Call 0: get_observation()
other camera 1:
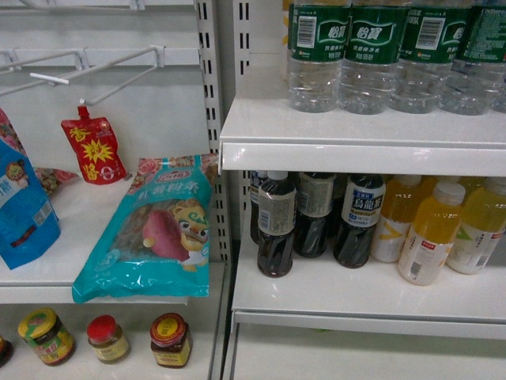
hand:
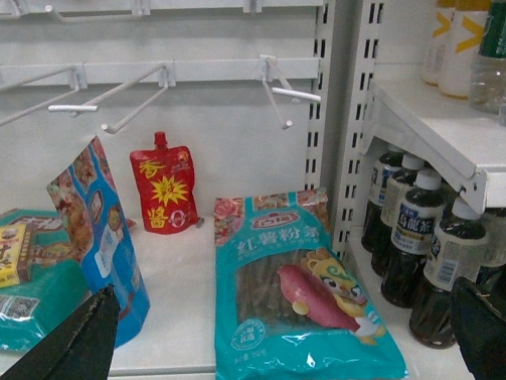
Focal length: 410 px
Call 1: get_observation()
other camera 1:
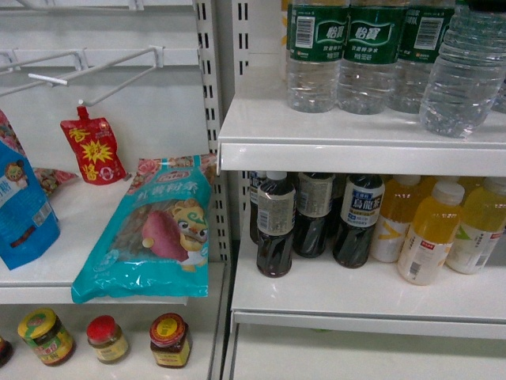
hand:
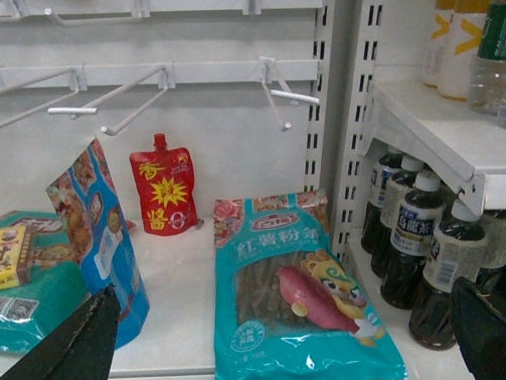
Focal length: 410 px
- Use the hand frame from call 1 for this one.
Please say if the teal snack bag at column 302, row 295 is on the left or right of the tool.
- right
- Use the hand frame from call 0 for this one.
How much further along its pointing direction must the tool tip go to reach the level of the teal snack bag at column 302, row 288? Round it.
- 0.31 meters
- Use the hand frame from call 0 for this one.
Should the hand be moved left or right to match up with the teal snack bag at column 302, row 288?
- right
